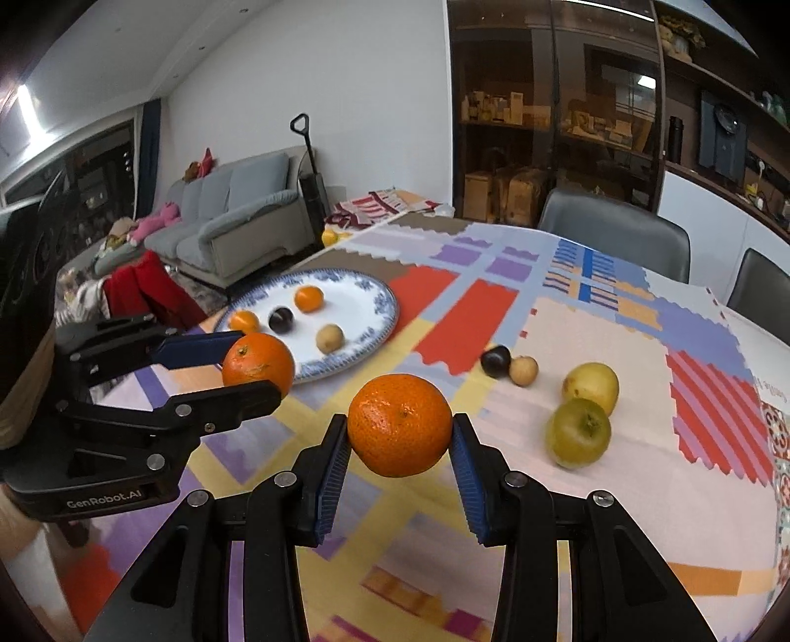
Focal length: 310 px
If the photo were rotated a quarter turn clockwise, would the small tan fruit @ 522,366 end up nearer the bottom or top? bottom
Suppose two copies of the patchwork cloth @ 561,315 slid sideways at the same speed in opposite directions. Which way, right or left, is the one that exits the photo first going? right
